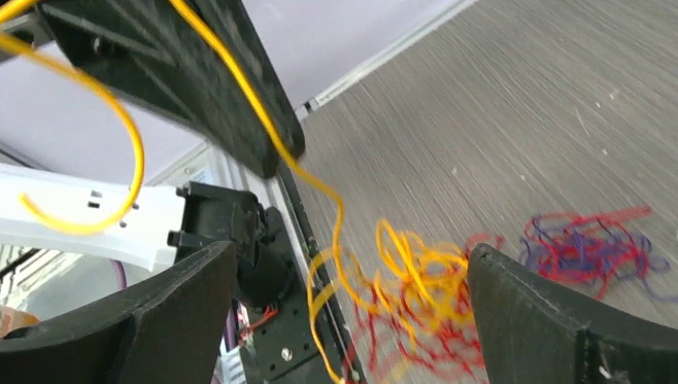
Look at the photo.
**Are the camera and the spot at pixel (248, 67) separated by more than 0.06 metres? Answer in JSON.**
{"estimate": true}

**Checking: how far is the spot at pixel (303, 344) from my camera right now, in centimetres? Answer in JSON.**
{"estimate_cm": 43.1}

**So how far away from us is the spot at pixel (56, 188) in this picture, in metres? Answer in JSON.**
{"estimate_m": 0.349}

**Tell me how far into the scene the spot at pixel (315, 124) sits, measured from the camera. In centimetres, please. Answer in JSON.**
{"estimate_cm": 60.9}

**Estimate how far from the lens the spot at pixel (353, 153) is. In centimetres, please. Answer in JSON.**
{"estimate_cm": 54.3}

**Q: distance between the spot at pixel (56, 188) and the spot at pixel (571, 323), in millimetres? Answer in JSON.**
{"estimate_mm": 376}

